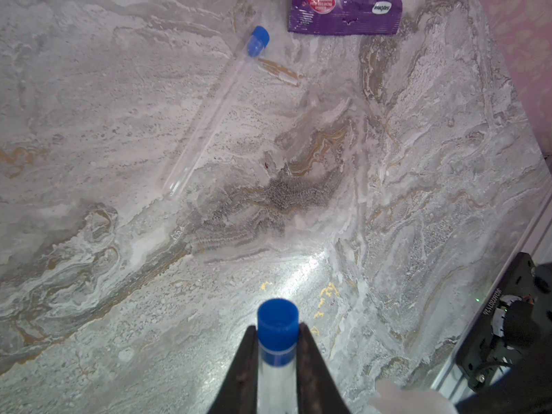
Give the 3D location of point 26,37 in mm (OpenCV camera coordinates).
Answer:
(-173, -110, 160)

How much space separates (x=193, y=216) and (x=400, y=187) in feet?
0.773

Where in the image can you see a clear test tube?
(277, 373)

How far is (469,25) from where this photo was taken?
31.1 cm

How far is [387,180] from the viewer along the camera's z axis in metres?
0.271

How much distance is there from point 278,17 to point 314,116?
9.2 centimetres

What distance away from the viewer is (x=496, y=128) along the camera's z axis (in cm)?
33.7

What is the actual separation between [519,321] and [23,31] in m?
0.583

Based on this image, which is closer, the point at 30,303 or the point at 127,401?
the point at 30,303

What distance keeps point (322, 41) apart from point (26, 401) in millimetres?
372

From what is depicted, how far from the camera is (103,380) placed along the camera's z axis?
0.596 feet

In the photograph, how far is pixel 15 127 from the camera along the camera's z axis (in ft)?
0.523

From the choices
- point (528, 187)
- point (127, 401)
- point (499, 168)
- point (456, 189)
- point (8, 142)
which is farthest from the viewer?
point (528, 187)

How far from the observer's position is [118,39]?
178mm

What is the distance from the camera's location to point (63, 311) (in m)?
0.172

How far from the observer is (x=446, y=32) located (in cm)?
29.7

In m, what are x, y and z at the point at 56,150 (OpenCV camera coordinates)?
(-0.158, -0.038, 0.167)

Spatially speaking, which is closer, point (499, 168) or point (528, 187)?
point (499, 168)
